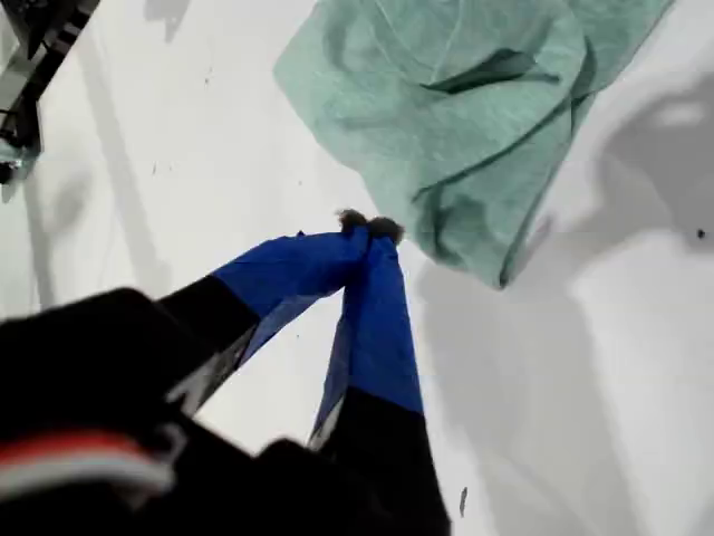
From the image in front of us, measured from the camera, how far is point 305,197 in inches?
12.37

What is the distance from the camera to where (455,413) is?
25.1 centimetres

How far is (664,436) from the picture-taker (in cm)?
20.3

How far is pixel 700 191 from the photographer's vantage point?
0.201 metres

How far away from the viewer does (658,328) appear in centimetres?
20.7

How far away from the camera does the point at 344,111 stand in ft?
0.943

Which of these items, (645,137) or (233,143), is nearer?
(645,137)

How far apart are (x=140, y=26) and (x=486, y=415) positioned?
1.253 ft

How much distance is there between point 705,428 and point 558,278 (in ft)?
0.241

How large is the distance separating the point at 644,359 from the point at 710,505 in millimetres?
53

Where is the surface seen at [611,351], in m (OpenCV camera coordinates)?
(0.101, 0.033, 0.215)

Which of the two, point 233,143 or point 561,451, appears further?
point 233,143

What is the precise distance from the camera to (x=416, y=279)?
268 mm

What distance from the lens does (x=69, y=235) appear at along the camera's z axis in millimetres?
475

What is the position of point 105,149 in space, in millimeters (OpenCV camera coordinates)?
(-201, -96, 446)

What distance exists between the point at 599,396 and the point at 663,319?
0.038 meters

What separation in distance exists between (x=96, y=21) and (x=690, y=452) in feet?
1.665

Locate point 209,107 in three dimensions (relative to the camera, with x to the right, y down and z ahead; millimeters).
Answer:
(-97, -108, 370)

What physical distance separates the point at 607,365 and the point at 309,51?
0.219 m

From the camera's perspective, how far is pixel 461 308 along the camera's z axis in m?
0.253
